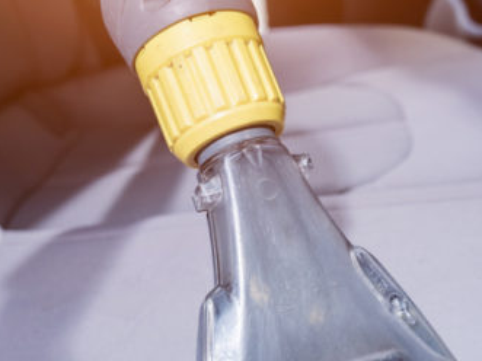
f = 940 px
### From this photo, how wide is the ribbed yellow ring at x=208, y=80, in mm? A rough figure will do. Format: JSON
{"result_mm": 66}

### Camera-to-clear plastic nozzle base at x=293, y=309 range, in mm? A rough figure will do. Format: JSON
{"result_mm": 401}

